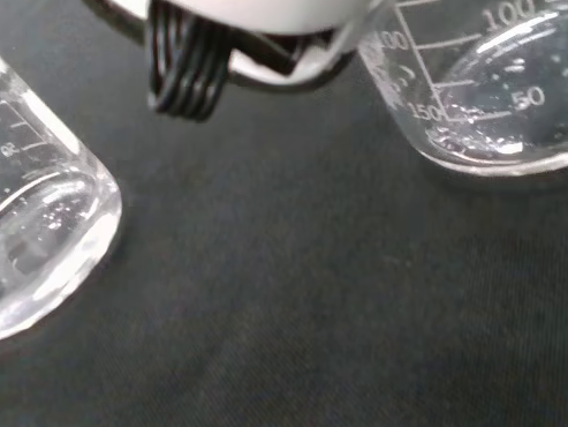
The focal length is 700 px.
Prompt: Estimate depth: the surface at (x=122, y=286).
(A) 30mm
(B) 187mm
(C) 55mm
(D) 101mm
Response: B

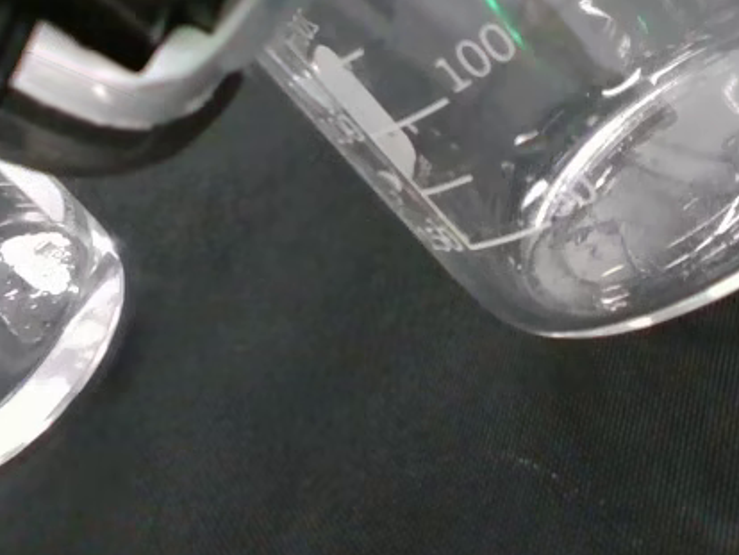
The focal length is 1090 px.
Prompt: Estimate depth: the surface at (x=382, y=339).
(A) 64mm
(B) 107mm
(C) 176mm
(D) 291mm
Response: C

